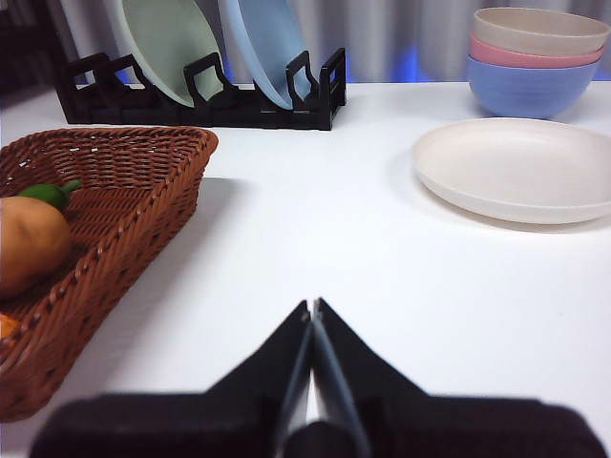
Looking at this photo, what's the depth of the point at [238, 184]?
a: 44.4 centimeters b: 187.7 centimeters c: 91.3 centimeters d: 385.9 centimeters
a
Tell me the distance between the camera and the point at [91, 125].
a: 35.9 centimeters b: 64.0 centimeters c: 20.2 centimeters d: 11.3 centimeters
b
What depth does the camera see the point at [29, 184] at?
a: 39.2 centimeters b: 73.9 centimeters c: 11.1 centimeters d: 20.8 centimeters
a
Based on this photo, what's the distance between the point at [91, 125] and the point at [29, 184]?
a: 52.2 centimeters b: 28.1 centimeters
b
What depth does the camera see the point at [360, 89] at?
a: 45.0 centimeters b: 114.1 centimeters c: 71.6 centimeters d: 181.7 centimeters
c
How far is the point at [287, 402] to the point at [11, 132]?
a: 71.9 centimeters b: 140.6 centimeters
a
What margin of depth does the point at [11, 132] have over the point at [287, 402]?
a: 54.6 centimeters b: 30.6 centimeters c: 97.3 centimeters d: 173.2 centimeters
a
